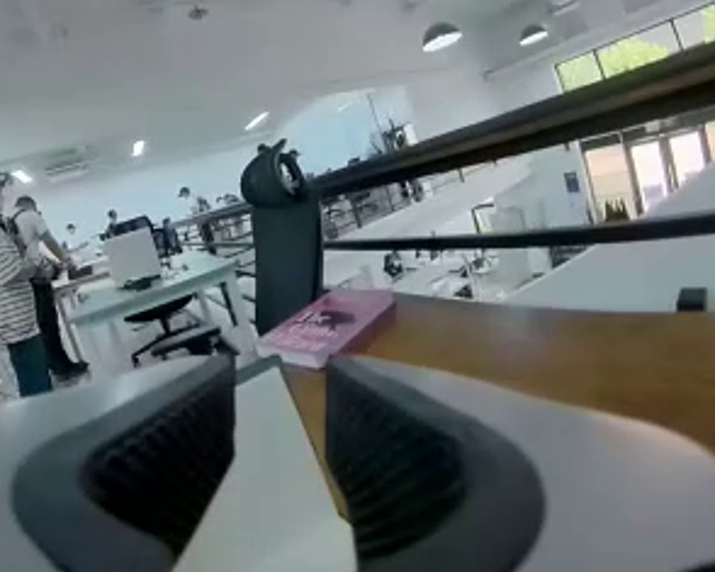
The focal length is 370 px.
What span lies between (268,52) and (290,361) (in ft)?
14.992

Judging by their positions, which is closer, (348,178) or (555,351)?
(555,351)

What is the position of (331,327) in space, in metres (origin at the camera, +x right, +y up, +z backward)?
(-0.043, -0.072, -0.648)

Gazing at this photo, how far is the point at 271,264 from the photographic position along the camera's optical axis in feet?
3.520

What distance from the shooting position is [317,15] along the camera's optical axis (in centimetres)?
411.3

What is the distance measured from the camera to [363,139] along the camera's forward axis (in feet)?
16.858

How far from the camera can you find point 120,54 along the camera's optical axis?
112.53 inches

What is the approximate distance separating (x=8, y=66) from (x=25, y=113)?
1.824 ft

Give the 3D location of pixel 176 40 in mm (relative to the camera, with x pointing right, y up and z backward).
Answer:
(-2024, 2745, -3185)

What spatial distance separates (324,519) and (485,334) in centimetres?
33.5

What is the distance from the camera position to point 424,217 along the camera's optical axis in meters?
5.515

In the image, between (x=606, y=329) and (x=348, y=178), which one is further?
(x=348, y=178)

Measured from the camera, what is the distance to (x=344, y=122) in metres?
5.019

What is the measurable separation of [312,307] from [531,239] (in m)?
0.441

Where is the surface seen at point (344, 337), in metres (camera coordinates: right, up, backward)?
(-0.021, -0.083, -0.616)

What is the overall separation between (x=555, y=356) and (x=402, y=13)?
6.238m

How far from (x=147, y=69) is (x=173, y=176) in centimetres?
143.5

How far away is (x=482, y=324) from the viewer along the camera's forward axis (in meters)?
0.570

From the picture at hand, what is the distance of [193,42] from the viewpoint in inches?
130.13

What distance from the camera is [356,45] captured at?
4.550 meters
